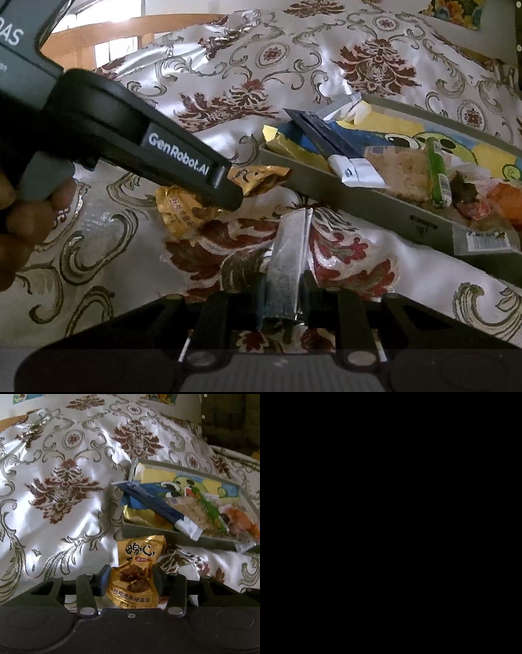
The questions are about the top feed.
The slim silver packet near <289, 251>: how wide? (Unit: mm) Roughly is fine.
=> 20mm
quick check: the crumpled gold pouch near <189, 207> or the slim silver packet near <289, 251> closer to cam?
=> the slim silver packet
